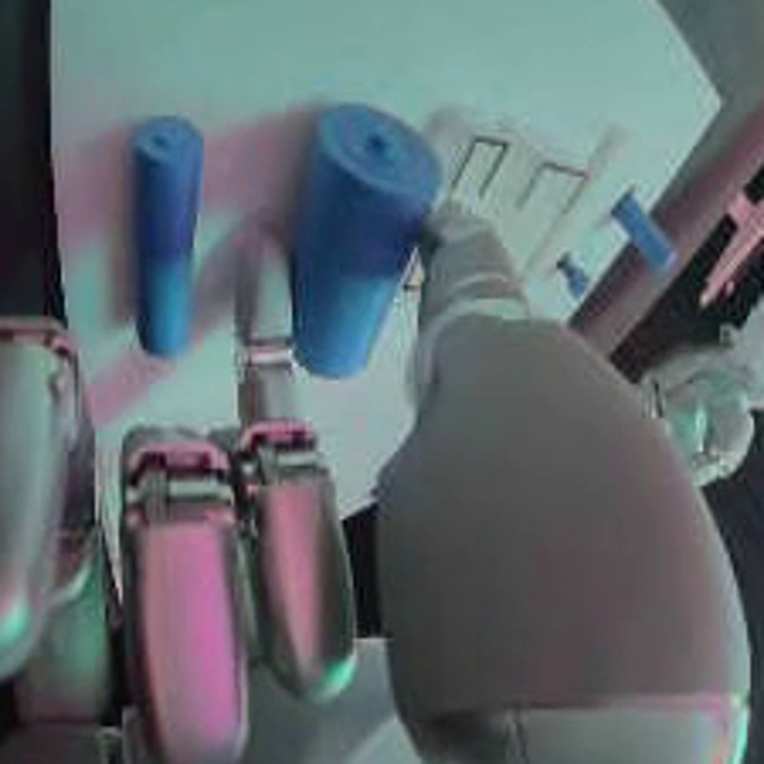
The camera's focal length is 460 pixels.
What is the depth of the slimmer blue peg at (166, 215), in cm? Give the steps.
True size ≈ 4.8 cm
Edges: (166, 117), (166, 358)
Apparent size = 358 - 117 = 241 px
Distance = focal length * true size / apparent size = 460 * 4.8 / 241 = 9.2 cm
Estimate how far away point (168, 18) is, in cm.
7.4
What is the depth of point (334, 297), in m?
0.126
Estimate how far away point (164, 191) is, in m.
0.083
